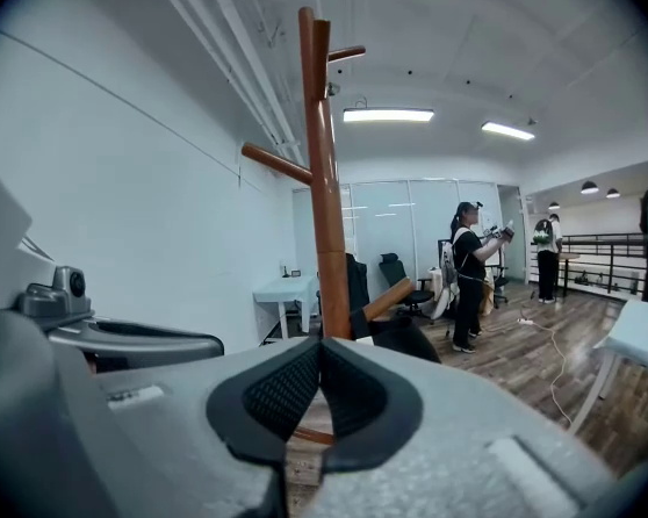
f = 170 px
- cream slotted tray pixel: not in view
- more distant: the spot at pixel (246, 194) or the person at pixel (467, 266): spot at pixel (246, 194)
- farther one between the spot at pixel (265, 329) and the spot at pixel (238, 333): spot at pixel (265, 329)
